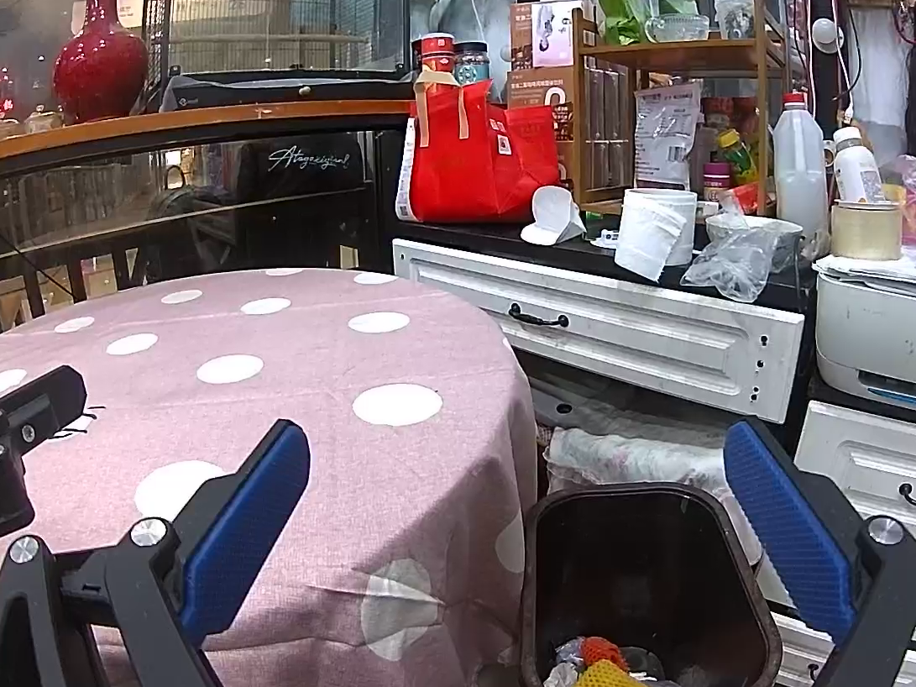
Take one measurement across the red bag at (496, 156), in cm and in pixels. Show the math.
True size ≈ 31.1 cm
Edge pixels: (406, 143), (558, 165)
Apparent size = √((558 − 406)² + (165 − 143)²) = 154 px
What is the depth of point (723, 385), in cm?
63.2
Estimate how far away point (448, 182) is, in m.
0.953
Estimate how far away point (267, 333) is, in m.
0.541
